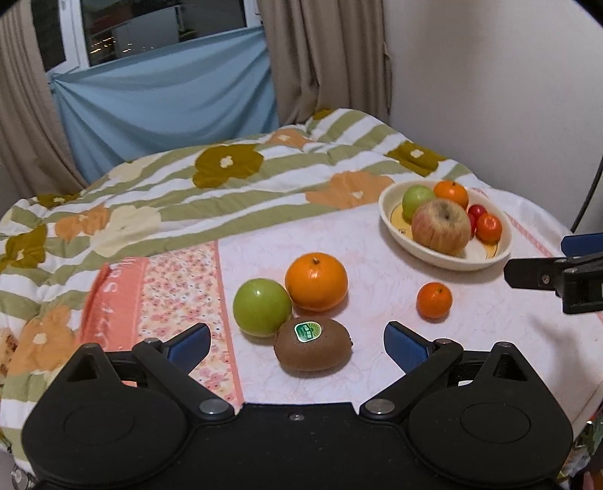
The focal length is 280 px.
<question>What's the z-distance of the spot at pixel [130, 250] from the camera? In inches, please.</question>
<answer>26.9 in.</answer>
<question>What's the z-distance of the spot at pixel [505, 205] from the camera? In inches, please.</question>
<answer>15.5 in.</answer>
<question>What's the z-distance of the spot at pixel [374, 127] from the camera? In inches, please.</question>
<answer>41.4 in.</answer>
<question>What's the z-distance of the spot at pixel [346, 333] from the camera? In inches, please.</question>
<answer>9.1 in.</answer>
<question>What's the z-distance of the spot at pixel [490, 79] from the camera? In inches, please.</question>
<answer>27.5 in.</answer>
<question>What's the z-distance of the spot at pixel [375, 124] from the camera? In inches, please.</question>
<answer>41.5 in.</answer>
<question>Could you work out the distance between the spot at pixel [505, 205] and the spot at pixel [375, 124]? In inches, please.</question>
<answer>32.1 in.</answer>
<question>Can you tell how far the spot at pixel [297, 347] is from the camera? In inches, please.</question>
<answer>8.4 in.</answer>
